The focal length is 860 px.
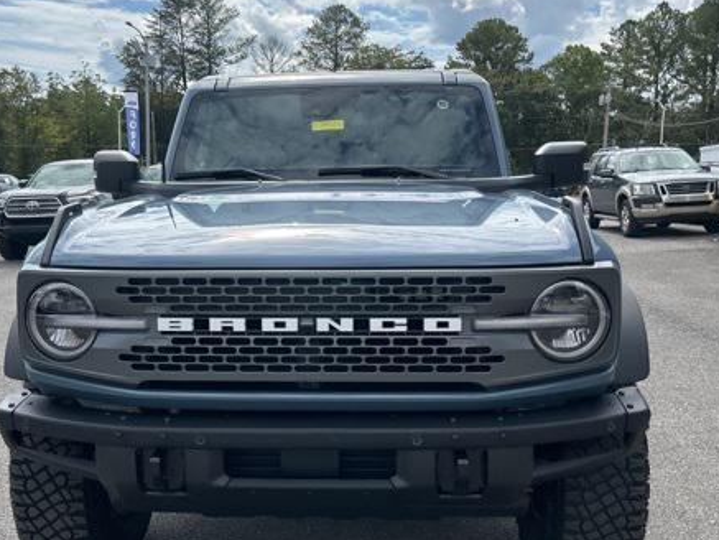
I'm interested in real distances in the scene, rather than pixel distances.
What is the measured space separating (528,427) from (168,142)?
8.50 ft

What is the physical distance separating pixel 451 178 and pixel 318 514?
180 centimetres

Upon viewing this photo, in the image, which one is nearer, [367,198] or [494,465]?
[494,465]

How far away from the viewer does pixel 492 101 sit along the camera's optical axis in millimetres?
4282

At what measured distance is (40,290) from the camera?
2.53 metres

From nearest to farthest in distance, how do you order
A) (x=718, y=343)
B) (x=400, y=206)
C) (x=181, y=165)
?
(x=400, y=206) < (x=181, y=165) < (x=718, y=343)

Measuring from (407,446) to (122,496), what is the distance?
0.86 m

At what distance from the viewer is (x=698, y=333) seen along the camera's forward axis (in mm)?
7801

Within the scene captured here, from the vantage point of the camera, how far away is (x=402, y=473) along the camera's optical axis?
2.40 m

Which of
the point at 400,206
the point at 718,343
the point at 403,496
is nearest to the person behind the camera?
the point at 403,496

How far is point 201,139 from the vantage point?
4.17 meters

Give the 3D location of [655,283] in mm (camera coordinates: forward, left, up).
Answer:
(10858, -3649, -172)

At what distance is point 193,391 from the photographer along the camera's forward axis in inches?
96.8

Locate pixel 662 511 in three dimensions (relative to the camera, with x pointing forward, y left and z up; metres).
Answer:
(3.80, -1.30, -1.04)

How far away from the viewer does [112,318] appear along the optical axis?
248 cm

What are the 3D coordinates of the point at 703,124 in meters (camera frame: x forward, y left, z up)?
(81.51, -31.71, 13.47)

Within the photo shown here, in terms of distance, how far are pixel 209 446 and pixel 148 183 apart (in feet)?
5.92

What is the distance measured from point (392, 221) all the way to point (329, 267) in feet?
1.53

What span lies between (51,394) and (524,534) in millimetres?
1825

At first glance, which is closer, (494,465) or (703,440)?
(494,465)

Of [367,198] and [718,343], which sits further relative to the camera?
[718,343]

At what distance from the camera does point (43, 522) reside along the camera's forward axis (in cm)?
283

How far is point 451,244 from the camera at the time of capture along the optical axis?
8.34ft
